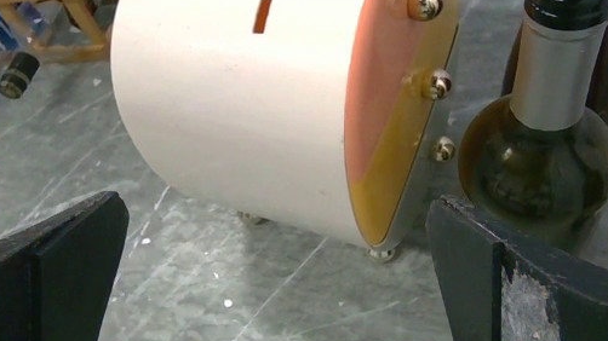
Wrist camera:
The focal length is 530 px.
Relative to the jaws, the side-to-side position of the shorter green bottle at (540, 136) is 11.3 cm right.
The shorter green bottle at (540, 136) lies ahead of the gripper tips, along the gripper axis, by 6.8 cm.
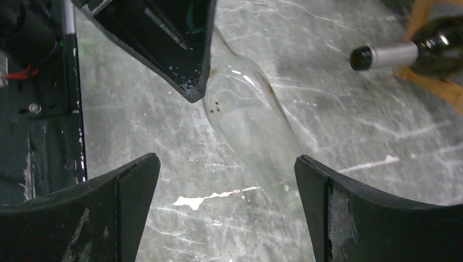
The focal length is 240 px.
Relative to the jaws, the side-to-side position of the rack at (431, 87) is 27.2 cm right.
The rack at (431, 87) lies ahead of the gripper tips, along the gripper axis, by 16.9 cm.
